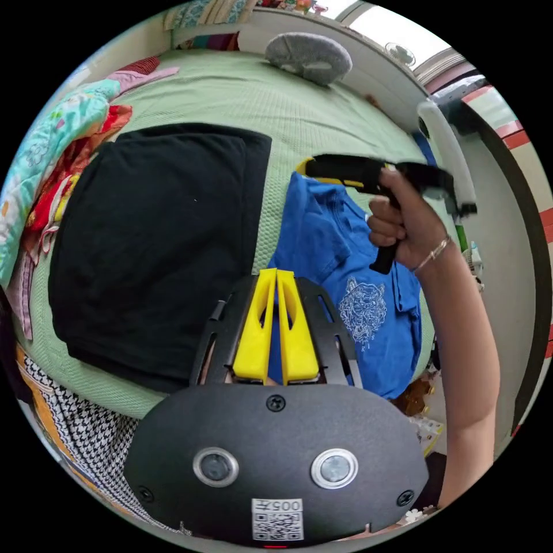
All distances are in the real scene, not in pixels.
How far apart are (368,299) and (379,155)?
23.51 inches

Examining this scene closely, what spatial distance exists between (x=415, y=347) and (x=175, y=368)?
57.7 cm

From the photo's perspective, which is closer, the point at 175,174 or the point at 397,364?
the point at 175,174

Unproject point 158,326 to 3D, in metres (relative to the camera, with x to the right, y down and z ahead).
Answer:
(-0.154, 0.060, 0.167)

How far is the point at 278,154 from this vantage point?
289 mm

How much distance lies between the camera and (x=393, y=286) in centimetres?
35.2

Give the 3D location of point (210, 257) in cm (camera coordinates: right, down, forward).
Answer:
(-8.9, -2.8, 19.5)

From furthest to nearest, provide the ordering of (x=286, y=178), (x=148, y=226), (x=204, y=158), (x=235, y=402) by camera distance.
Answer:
(x=286, y=178) → (x=204, y=158) → (x=148, y=226) → (x=235, y=402)

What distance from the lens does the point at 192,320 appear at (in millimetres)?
180

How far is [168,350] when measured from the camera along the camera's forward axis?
16.7 centimetres

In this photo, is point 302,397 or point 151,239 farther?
point 151,239

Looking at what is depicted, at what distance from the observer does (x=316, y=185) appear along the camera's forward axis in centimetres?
29.6

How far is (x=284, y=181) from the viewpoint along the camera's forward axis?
11.27 inches

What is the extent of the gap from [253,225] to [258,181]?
84mm

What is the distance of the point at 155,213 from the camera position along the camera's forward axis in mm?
168

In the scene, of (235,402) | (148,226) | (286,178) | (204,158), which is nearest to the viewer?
(235,402)

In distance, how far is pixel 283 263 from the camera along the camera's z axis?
256mm

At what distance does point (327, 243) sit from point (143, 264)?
0.980 ft

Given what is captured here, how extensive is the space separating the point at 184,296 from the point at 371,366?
393 millimetres

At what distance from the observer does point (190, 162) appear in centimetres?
18.8

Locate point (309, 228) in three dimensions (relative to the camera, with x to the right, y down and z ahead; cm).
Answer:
(5.4, -9.2, 28.1)

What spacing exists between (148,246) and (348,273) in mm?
341
